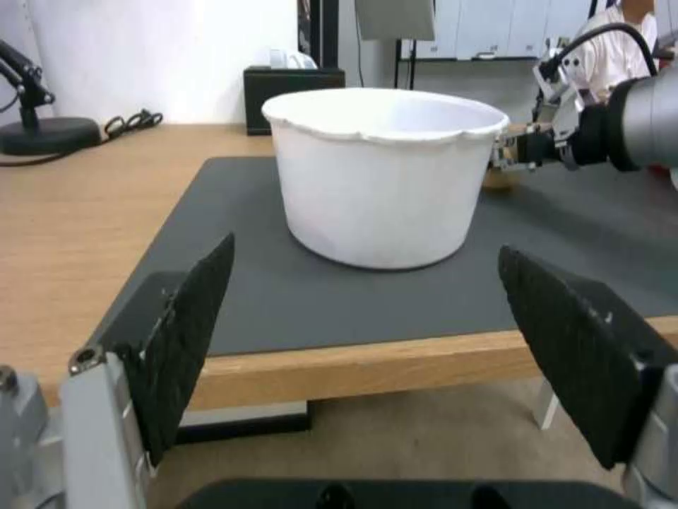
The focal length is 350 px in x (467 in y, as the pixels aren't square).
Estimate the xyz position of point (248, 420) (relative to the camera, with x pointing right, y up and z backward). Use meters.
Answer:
(-0.302, -0.407, -1.137)

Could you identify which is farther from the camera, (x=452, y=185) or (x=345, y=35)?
(x=345, y=35)

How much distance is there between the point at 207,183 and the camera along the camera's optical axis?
0.48 metres

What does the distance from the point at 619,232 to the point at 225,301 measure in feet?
1.45

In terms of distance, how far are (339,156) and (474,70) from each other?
327.8 centimetres

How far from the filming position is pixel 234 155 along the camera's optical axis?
60.4cm

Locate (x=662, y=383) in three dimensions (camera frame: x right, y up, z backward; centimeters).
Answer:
(6.7, -2.0, -7.1)

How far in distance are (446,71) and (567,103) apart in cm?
295.2

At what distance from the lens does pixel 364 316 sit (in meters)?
0.27

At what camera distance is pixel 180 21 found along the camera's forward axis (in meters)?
0.75

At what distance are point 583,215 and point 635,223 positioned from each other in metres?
0.06

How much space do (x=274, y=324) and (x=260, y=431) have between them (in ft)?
3.25

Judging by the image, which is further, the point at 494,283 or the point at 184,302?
the point at 494,283

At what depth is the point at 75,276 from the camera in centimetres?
30.9

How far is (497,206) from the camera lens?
0.45 meters

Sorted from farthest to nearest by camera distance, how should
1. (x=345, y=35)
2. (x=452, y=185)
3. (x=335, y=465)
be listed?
(x=345, y=35)
(x=335, y=465)
(x=452, y=185)

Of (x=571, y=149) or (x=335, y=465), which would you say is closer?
(x=571, y=149)

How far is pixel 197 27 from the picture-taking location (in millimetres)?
756

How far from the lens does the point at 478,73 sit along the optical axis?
3.08 metres

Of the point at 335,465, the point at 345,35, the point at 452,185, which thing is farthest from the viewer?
the point at 345,35

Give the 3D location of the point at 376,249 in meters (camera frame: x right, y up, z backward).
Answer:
(0.033, 0.006, -0.306)

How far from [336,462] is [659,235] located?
0.93 meters

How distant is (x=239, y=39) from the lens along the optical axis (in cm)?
77.4
